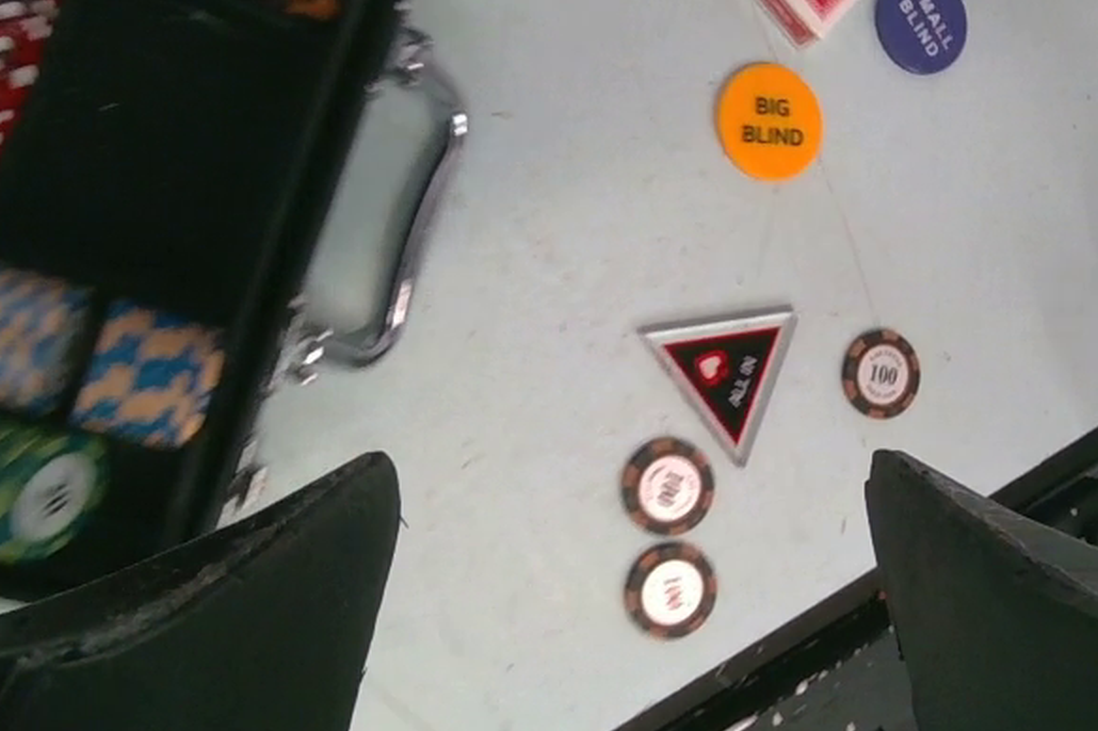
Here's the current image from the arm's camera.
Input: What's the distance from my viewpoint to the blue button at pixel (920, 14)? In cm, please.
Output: 36.5 cm
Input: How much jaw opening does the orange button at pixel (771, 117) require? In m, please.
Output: 0.048 m
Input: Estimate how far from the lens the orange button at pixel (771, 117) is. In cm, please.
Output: 34.3 cm
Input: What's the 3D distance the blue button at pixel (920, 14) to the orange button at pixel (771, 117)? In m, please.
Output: 0.092 m
